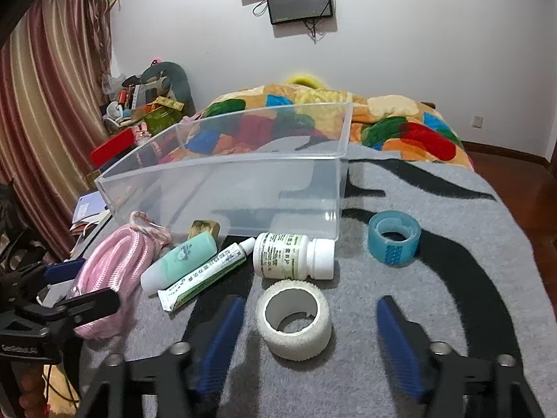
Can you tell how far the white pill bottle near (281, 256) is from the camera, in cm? 14.3 centimeters.
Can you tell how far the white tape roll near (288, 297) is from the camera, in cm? 12.7 centimeters.
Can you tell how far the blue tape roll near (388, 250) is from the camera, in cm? 15.7 centimeters.
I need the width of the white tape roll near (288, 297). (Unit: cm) 3.5 centimeters.
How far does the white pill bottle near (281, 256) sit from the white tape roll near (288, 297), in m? 0.027 meters.
